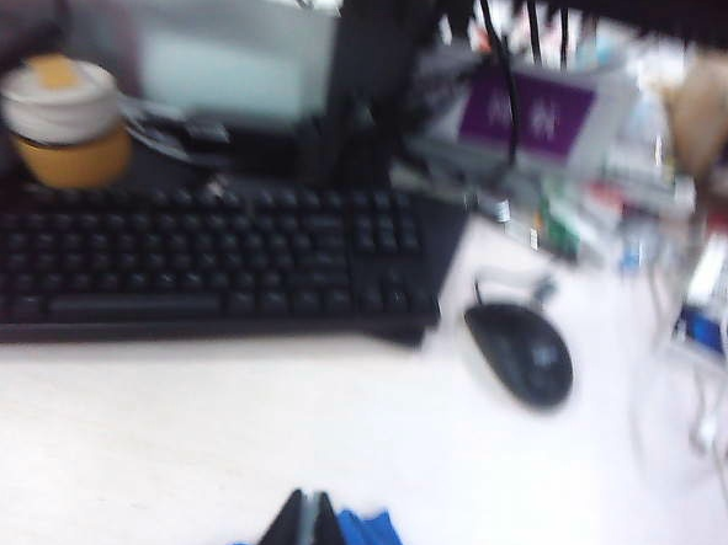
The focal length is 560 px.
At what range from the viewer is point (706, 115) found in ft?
2.000

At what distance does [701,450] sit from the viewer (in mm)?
416

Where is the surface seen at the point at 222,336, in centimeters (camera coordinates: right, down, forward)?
(-11.1, 5.0, 43.8)

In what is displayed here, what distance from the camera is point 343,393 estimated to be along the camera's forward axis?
0.415 metres

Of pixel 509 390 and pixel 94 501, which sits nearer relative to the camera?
pixel 94 501

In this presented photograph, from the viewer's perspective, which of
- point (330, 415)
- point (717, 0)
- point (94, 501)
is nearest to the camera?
point (717, 0)

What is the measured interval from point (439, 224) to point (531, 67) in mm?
164

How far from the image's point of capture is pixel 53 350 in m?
0.412

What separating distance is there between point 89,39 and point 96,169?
19.4cm

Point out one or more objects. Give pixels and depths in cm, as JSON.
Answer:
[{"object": "black keyboard", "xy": [194, 266], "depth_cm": 43.0}, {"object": "black mouse", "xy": [520, 352], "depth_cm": 42.7}]

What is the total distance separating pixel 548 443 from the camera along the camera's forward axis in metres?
0.405

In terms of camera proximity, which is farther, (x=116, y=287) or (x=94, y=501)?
(x=116, y=287)

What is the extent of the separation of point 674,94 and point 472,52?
34.8cm

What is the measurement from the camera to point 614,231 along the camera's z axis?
58.7 cm

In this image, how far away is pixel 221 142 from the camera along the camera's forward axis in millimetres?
567

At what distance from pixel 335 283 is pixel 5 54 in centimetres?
36.0

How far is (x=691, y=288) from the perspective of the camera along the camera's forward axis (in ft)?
1.694

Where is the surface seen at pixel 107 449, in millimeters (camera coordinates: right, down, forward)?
(-166, 115, 364)
